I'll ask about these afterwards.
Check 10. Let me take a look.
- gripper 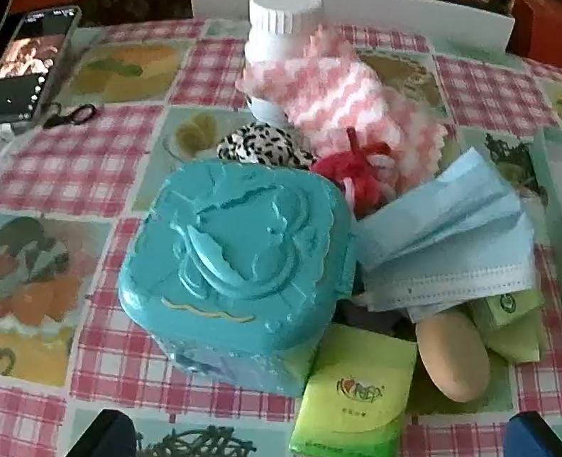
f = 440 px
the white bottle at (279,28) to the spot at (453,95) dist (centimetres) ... 19.7
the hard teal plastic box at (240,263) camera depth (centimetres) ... 15.2
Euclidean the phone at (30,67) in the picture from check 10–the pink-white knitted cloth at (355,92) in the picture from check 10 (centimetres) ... 33.2
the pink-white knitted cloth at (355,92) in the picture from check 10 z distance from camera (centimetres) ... 25.9
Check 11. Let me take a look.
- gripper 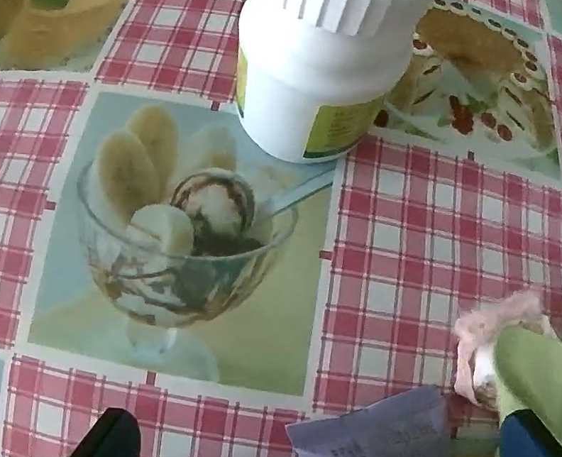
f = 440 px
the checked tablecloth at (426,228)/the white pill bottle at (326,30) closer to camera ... white pill bottle
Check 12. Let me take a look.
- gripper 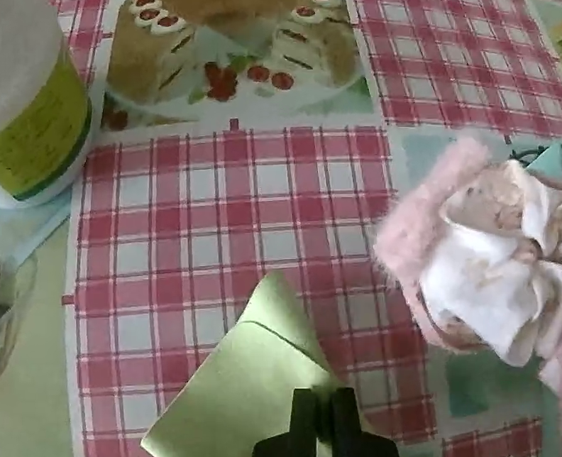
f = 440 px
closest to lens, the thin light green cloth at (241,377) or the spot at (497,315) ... spot at (497,315)
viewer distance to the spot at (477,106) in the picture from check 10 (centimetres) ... 37.2
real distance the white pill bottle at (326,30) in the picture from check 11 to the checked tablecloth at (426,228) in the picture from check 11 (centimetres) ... 10.7
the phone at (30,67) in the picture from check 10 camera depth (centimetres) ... 37.1
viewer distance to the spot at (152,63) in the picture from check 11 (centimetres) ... 19.5
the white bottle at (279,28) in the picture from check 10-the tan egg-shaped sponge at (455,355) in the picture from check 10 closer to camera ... tan egg-shaped sponge
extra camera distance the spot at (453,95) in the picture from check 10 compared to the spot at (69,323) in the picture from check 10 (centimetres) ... 15.1
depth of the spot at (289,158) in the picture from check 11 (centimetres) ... 17.8
